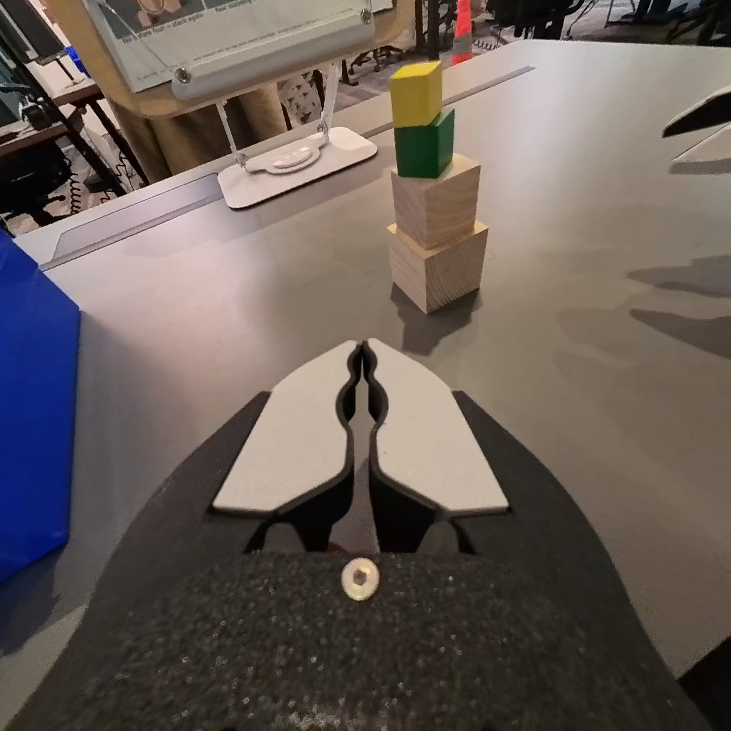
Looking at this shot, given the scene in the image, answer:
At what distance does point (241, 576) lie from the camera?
4.9 centimetres

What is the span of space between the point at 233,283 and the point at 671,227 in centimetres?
38.1

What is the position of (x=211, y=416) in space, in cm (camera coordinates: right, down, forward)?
(-10.9, 3.6, 21.7)

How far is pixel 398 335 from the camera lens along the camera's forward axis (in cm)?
22.9

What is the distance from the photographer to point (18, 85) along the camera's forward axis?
166.6 cm

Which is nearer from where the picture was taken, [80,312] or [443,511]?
[443,511]

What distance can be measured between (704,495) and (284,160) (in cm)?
55.0

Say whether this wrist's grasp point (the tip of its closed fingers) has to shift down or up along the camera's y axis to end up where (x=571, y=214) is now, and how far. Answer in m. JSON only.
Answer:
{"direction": "up", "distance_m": 0.125}

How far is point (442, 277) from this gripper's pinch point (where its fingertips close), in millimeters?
105

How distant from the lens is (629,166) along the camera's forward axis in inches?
11.81

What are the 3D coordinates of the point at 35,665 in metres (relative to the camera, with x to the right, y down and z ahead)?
(-0.159, 0.145, 0.148)

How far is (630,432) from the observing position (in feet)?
0.524

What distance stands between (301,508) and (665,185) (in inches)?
15.62

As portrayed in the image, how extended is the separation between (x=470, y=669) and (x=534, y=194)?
0.370 m

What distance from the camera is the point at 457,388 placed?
7.63 inches

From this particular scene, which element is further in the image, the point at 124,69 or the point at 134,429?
the point at 124,69

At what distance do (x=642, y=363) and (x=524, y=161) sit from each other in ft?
0.923

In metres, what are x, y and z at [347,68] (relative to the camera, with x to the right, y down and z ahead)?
(-0.222, -3.728, 3.853)

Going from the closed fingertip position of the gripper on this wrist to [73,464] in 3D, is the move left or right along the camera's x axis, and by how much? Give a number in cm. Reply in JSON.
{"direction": "left", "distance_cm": 20.3}

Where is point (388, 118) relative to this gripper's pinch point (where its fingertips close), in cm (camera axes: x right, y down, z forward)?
(3.9, -39.8, 36.4)

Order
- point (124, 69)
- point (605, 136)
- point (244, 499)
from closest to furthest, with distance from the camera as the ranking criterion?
point (244, 499) < point (124, 69) < point (605, 136)

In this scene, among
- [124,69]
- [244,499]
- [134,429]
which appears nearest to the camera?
[244,499]

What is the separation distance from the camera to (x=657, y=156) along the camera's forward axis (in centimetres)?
30.0

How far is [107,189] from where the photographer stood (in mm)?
2182

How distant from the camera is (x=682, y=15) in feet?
8.605

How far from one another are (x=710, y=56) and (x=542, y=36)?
126.69 inches
